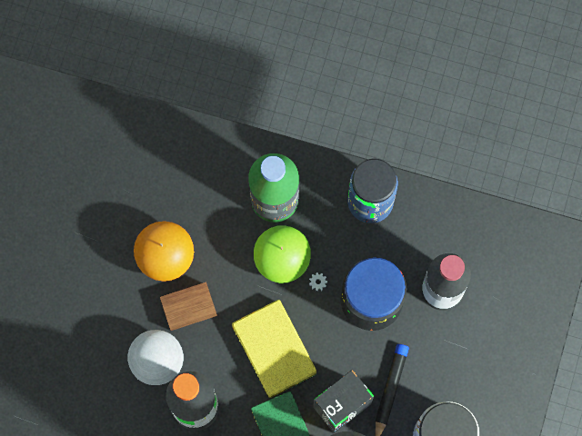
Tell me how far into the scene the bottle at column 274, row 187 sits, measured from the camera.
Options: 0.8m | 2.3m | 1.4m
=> 2.3m
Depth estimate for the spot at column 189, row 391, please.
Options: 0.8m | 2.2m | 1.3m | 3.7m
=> 2.2m
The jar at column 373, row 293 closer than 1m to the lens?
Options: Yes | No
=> No
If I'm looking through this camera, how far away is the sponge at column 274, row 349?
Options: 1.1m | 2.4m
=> 2.4m
